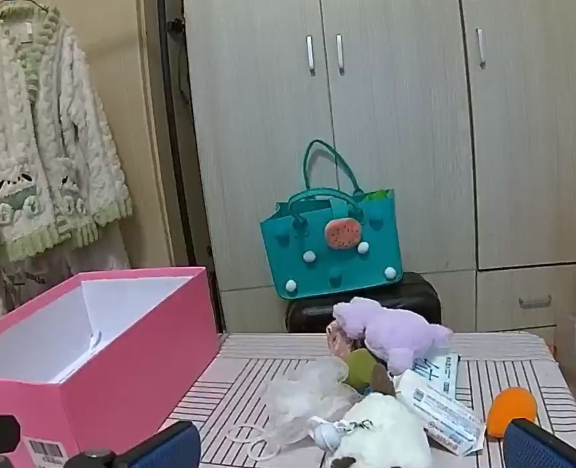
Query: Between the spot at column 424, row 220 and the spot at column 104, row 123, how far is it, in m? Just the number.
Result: 0.91
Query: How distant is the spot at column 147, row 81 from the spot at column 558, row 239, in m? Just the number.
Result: 1.25
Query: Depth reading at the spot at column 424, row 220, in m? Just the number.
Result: 1.23
